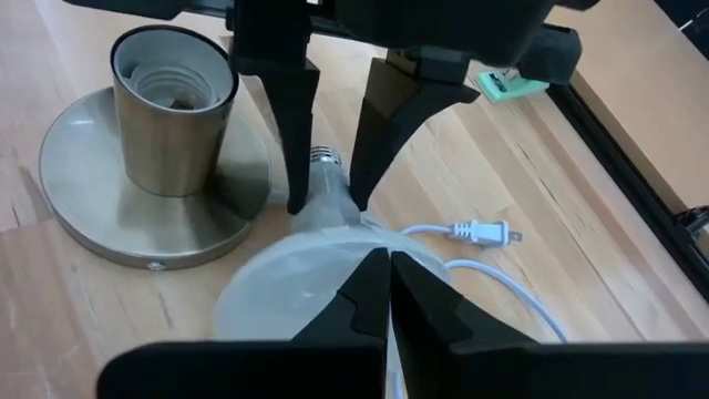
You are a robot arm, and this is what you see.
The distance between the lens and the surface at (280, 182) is 221 mm.
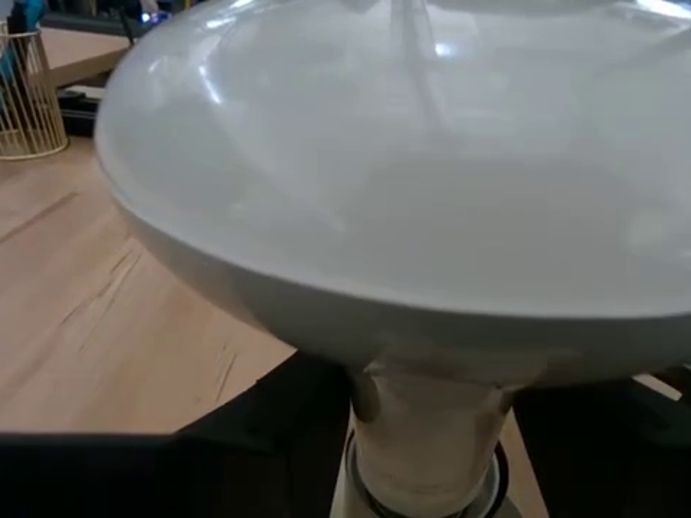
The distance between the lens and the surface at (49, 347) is 253 mm.
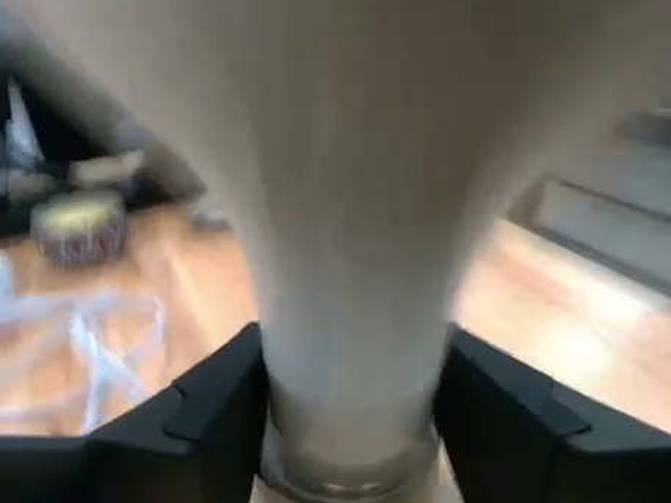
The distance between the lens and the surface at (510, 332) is 230 mm.
